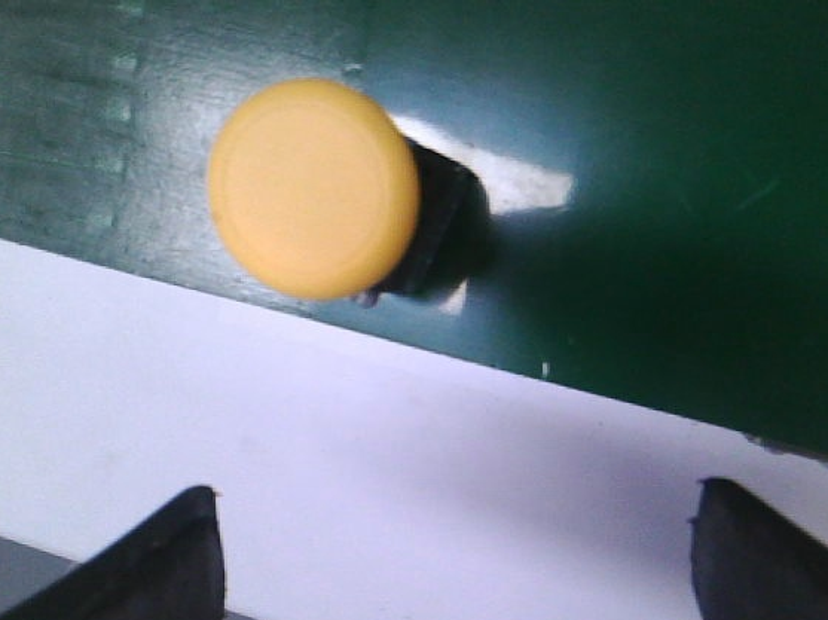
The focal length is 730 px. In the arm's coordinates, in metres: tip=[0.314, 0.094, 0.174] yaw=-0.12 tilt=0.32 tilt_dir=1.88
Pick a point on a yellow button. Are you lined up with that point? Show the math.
Yellow button: at (311, 167)
Spot straight below the gripper: (529, 393)
Gap right in the picture ~ -0.023 m
Gap up in the picture ~ 0.059 m
Picture right, in the arm's axes = (cos(yaw), sin(yaw)) = (cos(-0.12), sin(-0.12)) = (0.993, -0.120)
Picture up, in the arm's axes = (-sin(yaw), cos(yaw)) = (0.120, 0.993)
Move = gap right * picture right + gap up * picture up = -0.023 * (0.993, -0.120) + 0.059 * (0.120, 0.993) = (-0.016, 0.061) m
Target = tip + move = (0.314, 0.094) + (-0.016, 0.061) = (0.298, 0.155) m
Distance to move = sqrt((-0.016)**2 + 0.061**2) = 0.063 m
Lined up (within 0.02 m)? 0.063 >= 0.02, so no
